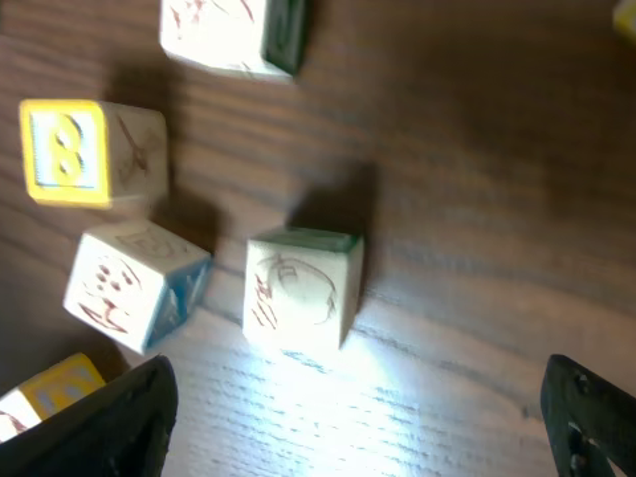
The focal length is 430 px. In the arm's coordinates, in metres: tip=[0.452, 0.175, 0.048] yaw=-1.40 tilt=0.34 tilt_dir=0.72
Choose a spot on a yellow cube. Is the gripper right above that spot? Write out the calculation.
Yellow cube: at (96, 141)
Spot straight below the gripper: (383, 315)
Offset right in the picture ~ -0.082 m
Offset up in the picture ~ 0.058 m
Picture right, in the arm's axes = (cos(yaw), sin(yaw)) = (cos(-1.40), sin(-1.40)) = (0.170, -0.985)
Picture up, in the arm's axes = (-sin(yaw), cos(yaw)) = (0.985, 0.170)
Move = offset right * picture right + offset up * picture up = -0.082 * (0.170, -0.985) + 0.058 * (0.985, 0.170) = (0.043, 0.091) m
New position = tip + move = (0.452, 0.175) + (0.043, 0.091) = (0.495, 0.266) m
Length of the move = sqrt(0.043**2 + 0.091**2) = 0.101 m
Lined up (within 0.02 m)? 0.101 >= 0.02, so no
